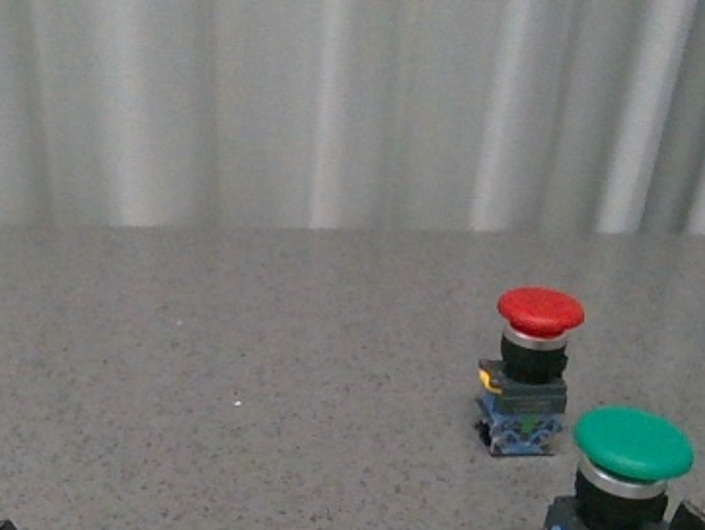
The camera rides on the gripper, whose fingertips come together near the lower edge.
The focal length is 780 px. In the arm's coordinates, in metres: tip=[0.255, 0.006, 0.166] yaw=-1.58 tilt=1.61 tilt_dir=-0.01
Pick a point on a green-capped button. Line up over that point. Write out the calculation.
Green-capped button: pixel (631, 443)
Where the gripper would land: below the image
Error right in the image ≈ 0.118 m
Error up in the image ≈ 0.138 m
Image right, in the arm's axes = (cos(yaw), sin(yaw)) = (cos(-1.58), sin(-1.58)) = (-0.009, -1.000)
Image up, in the arm's axes = (-sin(yaw), cos(yaw)) = (1.000, -0.009)
Move = error right · image right + error up · image up = 0.118 · (-0.009, -1.000) + 0.138 · (1.000, -0.009) = (0.137, -0.119) m
New position = tip + move = (0.255, 0.006) + (0.137, -0.119) = (0.392, -0.113) m
Distance to move = √(0.137² + (-0.119)²) = 0.181 m
Lined up before the move (within 0.02 m)? 0.181 ≥ 0.02, so no
